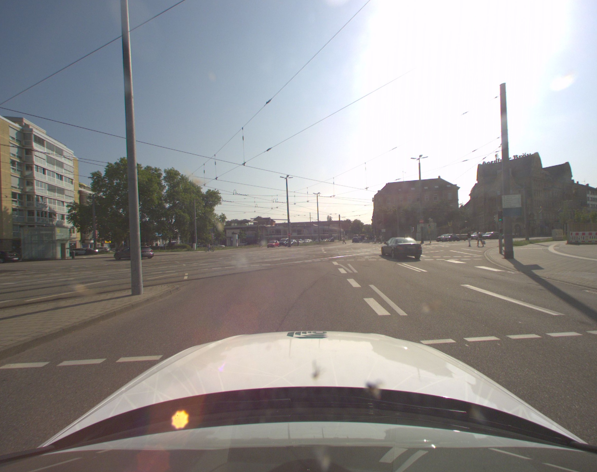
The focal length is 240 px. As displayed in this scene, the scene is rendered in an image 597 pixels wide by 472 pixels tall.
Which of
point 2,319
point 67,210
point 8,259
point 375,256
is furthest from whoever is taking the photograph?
point 67,210

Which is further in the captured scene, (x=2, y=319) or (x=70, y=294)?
(x=70, y=294)

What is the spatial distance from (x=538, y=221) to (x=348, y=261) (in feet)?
320

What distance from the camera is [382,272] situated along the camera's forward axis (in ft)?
34.5

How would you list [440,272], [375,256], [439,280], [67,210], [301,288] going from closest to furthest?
1. [301,288]
2. [439,280]
3. [440,272]
4. [375,256]
5. [67,210]

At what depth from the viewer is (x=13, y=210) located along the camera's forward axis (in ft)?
144

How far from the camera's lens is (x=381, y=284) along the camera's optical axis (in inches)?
316

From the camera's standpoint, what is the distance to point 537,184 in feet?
254

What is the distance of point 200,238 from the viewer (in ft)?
231

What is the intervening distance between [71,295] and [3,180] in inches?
2094

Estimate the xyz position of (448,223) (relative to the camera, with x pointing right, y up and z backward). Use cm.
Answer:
(4344, 358, -6965)

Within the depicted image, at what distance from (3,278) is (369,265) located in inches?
793

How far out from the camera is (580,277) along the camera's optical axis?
816cm

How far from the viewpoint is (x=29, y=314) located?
5085 mm

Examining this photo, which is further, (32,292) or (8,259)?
(8,259)

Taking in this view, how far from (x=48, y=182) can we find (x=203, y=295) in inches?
2470

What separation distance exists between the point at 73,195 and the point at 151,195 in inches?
996

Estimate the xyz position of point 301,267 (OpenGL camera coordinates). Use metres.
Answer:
(0.16, -1.64, -12.97)

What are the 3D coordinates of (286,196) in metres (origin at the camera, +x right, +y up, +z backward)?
(-2.23, 7.56, -48.17)

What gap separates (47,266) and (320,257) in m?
23.8

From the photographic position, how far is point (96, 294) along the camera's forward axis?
772 centimetres

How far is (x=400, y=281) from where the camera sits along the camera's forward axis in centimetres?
839

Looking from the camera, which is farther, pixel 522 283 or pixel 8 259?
pixel 8 259
